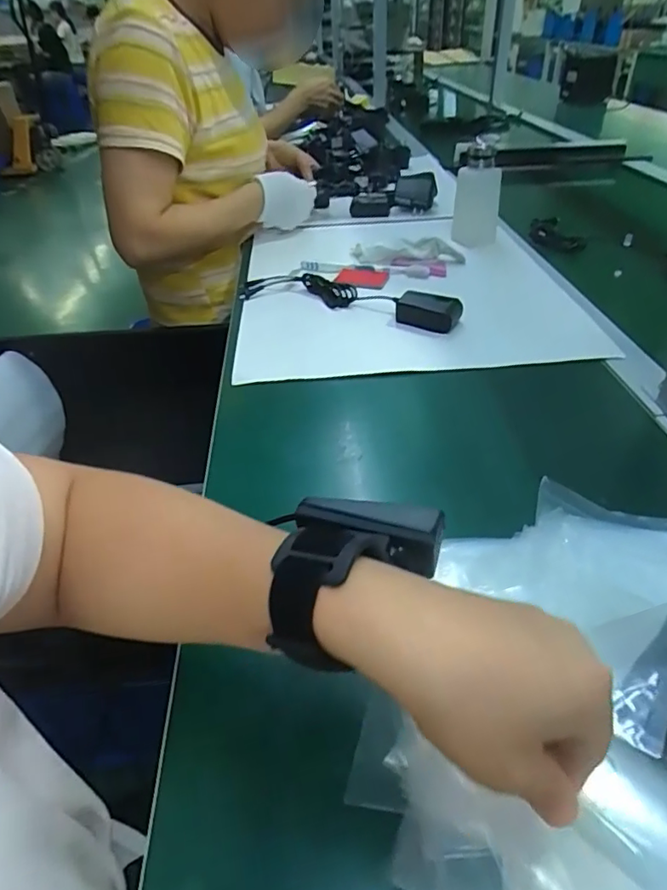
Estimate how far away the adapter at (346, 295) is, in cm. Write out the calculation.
Opposite edges: (245, 282), (460, 319)
Physical span ≈ 28.0 cm
Span in the image = √((460 − 245)² + (319 − 282)²) = 218 px
Focal length ≈ 550 px
Distance = focal length × physical span ÷ span in the image = 550 × 28.0 ÷ 218 = 70.6 cm
